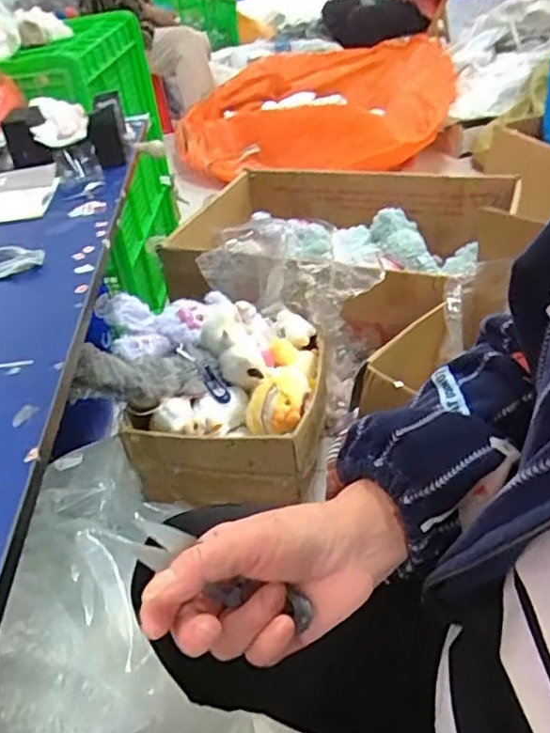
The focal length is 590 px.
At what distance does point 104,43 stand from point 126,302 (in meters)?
0.67

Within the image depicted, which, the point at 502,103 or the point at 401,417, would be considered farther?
the point at 502,103

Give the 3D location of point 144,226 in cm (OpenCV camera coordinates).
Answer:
(-31.4, -33.7, 141.4)

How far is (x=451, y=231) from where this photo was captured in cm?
138.0

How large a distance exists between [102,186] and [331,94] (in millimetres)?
2070

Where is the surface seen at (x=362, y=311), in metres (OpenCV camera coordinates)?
(0.158, -0.100, 1.072)

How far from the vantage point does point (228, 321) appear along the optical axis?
910 mm

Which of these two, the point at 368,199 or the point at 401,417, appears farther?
the point at 368,199

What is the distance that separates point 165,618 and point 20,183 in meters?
0.62

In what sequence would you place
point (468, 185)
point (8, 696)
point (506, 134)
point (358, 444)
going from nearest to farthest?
point (358, 444) < point (8, 696) < point (468, 185) < point (506, 134)

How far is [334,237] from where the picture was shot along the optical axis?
1.38m

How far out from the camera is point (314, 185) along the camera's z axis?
1447 mm

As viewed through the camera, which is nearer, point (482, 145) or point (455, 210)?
point (455, 210)

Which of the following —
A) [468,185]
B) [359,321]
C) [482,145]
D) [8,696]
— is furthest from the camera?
[482,145]

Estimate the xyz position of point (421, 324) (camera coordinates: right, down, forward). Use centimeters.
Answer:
(22.3, -6.4, 90.1)

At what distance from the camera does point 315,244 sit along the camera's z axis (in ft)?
4.41

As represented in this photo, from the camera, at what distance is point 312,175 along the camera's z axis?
142.3 cm

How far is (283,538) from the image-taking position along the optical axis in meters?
0.29

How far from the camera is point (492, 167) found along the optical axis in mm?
1630

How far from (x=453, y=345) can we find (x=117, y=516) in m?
0.56

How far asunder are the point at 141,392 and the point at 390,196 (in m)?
0.86

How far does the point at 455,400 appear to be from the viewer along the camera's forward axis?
0.37 m

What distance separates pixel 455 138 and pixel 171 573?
7.222 feet
